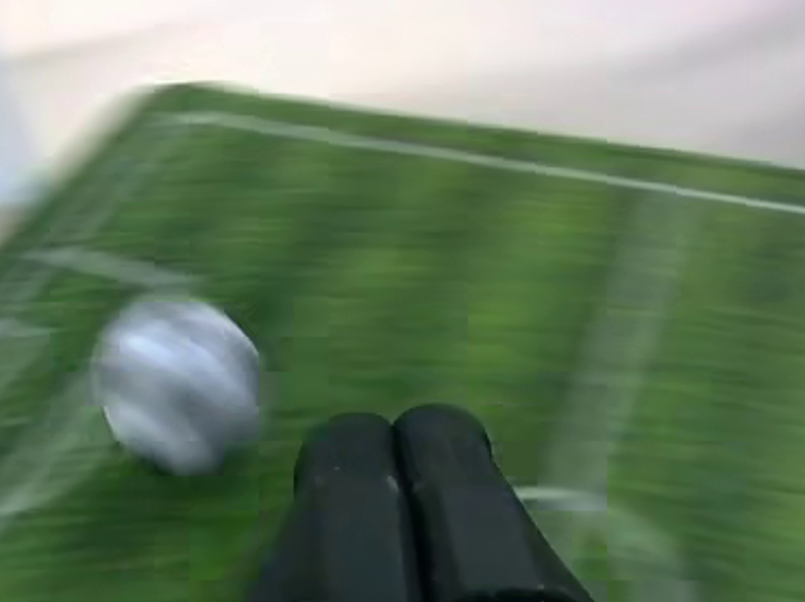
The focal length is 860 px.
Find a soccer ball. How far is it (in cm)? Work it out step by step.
Pixel: (177, 368)
Edge pixels: (94, 385), (257, 385)
Span in the image = 257 - 94 = 163 px
Real span: about 2.6 cm
Depth = focal length * real span / span in the image = 860 * 2.6 / 163 = 13.7 cm
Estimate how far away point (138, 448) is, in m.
0.131
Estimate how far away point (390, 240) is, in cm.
16.4
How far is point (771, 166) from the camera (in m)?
0.158
